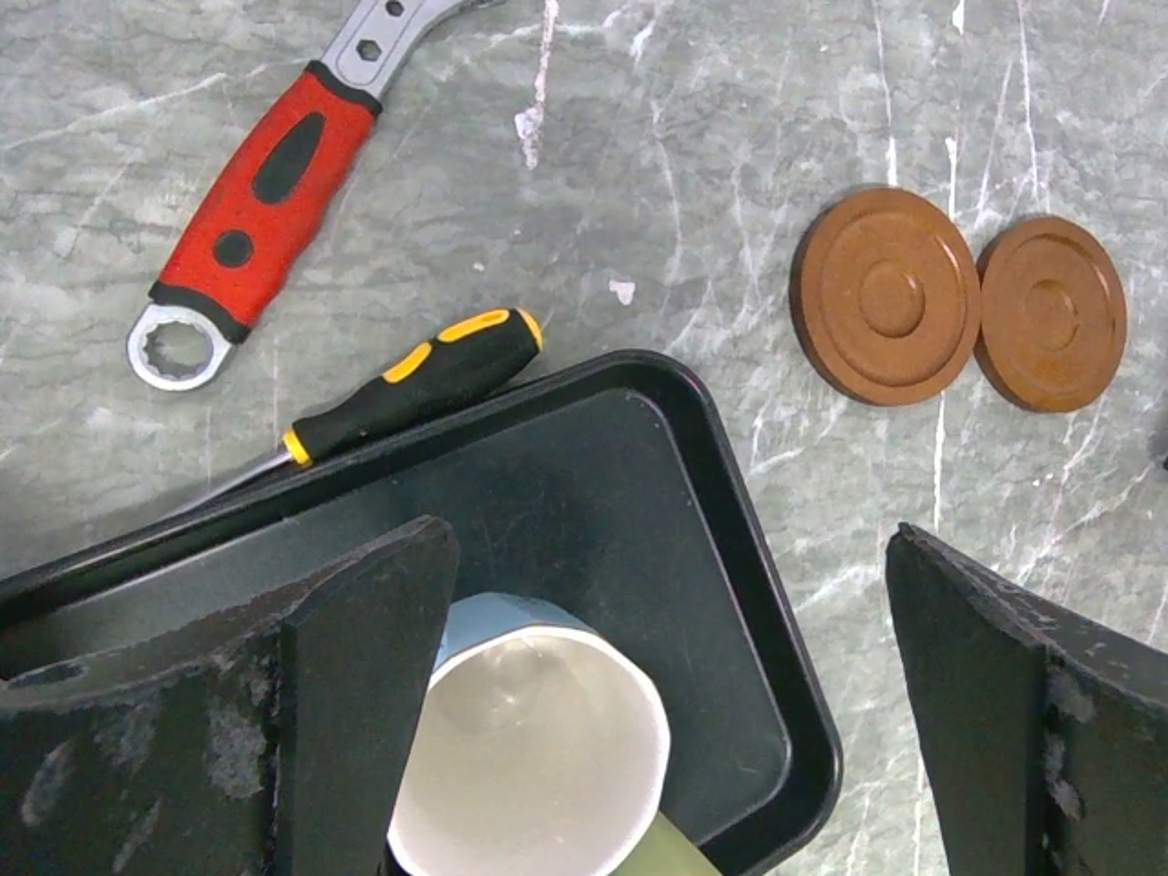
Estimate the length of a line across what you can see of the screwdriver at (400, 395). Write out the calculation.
Real span ≈ 14.6 cm
Edge pixels: (188, 502), (539, 326)
Span in pixels = √((539 − 188)² + (502 − 326)²) = 393 px
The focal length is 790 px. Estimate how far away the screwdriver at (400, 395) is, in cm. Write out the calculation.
Depth = focal length × real span ÷ span in pixels = 790 × 14.6 ÷ 393 = 29.3 cm
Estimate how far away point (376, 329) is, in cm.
31.7
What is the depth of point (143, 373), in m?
0.278
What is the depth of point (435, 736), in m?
0.298
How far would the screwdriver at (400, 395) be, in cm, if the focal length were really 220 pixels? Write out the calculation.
Depth = focal length × real span ÷ span in pixels = 220 × 14.6 ÷ 393 = 8.2 cm
